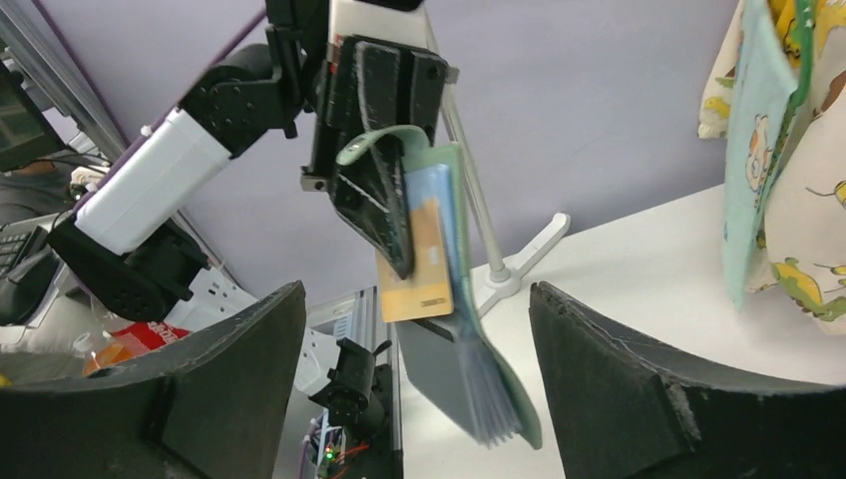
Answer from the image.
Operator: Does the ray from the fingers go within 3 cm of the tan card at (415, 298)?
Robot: no
